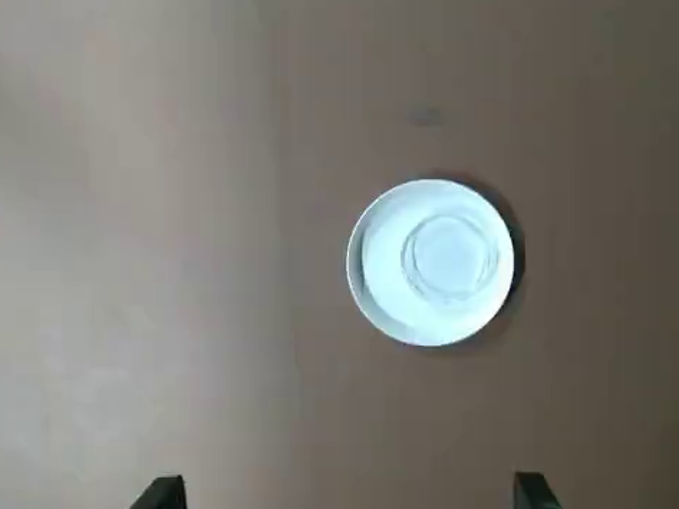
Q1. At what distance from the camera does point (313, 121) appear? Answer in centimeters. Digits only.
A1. 62.3

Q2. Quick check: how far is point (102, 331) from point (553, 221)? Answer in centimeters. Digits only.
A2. 53.2

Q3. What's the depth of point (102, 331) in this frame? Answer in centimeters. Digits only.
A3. 66.6

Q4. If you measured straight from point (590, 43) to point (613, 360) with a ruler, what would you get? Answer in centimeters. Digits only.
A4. 35.1

